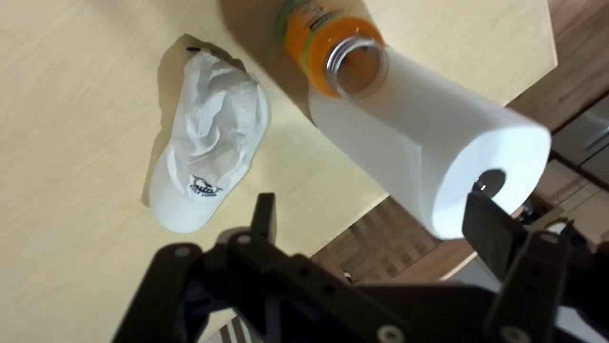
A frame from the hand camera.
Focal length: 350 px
For this image, determine the depth of the white paper-towel roll. (in mm)
Answer:
~325 millimetres
Give me the width of the white cap, please. (in mm)
Answer:
~116 millimetres
Out of the white cap and the orange cylindrical jar, which one is the farther away?
Answer:
the white cap
